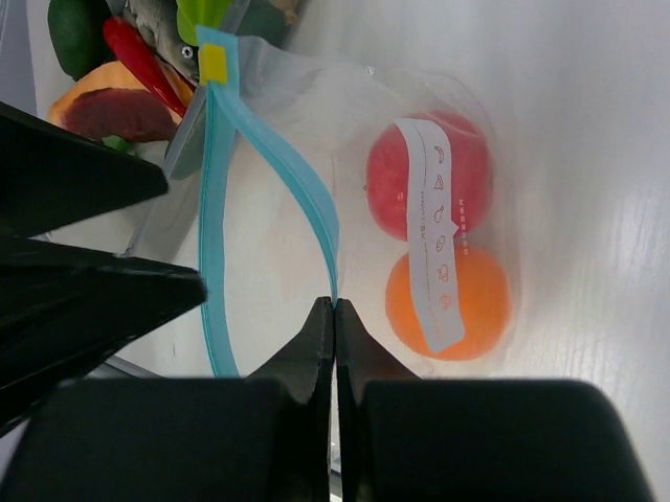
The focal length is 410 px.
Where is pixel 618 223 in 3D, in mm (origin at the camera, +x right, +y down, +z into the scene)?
(165, -19, 241)

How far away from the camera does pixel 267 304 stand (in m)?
0.397

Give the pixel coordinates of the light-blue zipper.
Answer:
[221,209]

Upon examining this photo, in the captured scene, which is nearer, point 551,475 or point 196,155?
point 551,475

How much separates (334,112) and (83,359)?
0.263 metres

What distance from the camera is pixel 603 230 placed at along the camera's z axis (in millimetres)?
245

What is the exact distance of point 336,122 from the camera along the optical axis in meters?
0.329

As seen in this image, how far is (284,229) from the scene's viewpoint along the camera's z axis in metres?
0.373

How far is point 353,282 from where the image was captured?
1.126ft

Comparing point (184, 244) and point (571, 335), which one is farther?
point (184, 244)

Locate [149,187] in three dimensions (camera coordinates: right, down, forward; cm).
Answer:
(-8.8, -3.1, 18.8)

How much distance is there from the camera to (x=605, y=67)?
0.233m

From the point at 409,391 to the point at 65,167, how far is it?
18.3 cm

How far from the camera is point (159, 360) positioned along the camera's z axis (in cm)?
50.7

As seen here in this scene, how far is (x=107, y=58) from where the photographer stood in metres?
0.439

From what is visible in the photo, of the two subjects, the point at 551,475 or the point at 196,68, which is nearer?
the point at 551,475

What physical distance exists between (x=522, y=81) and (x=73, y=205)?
0.260 m

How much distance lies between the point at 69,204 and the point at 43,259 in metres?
0.088
